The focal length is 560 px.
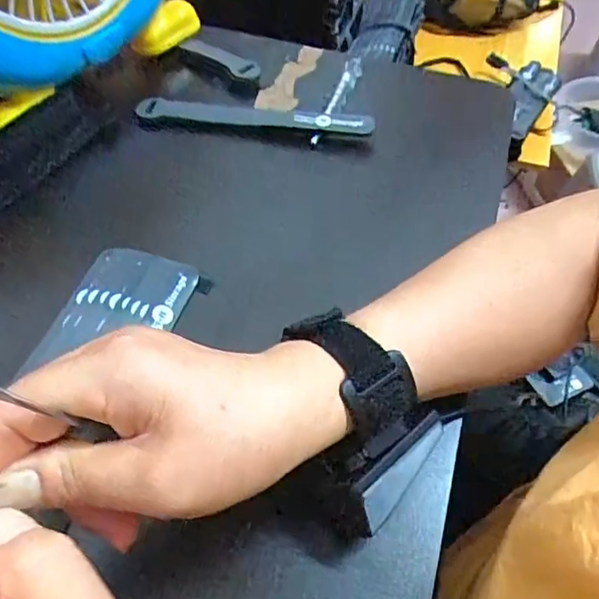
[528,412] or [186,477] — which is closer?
[186,477]

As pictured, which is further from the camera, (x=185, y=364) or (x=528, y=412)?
(x=528, y=412)

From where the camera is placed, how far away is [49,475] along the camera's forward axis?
0.660 ft

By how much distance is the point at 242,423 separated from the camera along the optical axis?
20.6cm

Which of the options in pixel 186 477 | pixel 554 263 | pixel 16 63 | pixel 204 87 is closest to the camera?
pixel 186 477

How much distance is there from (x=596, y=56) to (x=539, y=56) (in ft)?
1.428

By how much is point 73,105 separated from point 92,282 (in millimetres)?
189

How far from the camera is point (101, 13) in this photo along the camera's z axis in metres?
0.445

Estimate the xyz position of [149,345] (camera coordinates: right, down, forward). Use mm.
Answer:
(-55, 17, 207)

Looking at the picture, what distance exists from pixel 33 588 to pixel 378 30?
78.0 centimetres

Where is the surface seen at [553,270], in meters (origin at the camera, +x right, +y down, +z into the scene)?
(0.138, -0.016, 0.306)

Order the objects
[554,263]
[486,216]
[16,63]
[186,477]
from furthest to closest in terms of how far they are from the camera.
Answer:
[486,216]
[16,63]
[554,263]
[186,477]

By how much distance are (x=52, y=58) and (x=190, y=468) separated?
1.250ft

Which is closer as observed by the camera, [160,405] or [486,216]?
[160,405]

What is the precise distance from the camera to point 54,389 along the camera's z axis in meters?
0.190

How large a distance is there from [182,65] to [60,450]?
0.401 metres

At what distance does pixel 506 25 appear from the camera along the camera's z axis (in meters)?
1.010

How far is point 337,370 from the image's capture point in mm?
242

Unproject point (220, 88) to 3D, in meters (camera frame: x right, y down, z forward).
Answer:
(-0.072, -0.191, 0.508)

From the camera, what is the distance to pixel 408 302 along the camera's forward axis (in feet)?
0.951

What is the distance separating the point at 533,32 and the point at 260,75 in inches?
32.07

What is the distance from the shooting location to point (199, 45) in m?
0.516

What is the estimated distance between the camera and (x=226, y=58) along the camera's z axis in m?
0.497
